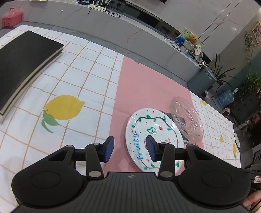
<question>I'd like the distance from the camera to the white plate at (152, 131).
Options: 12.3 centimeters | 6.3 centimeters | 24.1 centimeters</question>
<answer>24.1 centimeters</answer>
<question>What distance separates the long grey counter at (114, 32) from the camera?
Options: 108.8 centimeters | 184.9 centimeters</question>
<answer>108.8 centimeters</answer>
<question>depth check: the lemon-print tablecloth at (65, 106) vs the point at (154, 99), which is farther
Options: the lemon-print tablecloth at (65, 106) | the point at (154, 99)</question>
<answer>the point at (154, 99)</answer>
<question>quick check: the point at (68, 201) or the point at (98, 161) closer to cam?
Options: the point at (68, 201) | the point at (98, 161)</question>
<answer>the point at (68, 201)</answer>
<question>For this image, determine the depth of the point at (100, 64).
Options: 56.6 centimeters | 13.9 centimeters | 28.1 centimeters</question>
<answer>28.1 centimeters</answer>
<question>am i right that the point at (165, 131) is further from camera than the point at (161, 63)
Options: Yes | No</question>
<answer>No</answer>
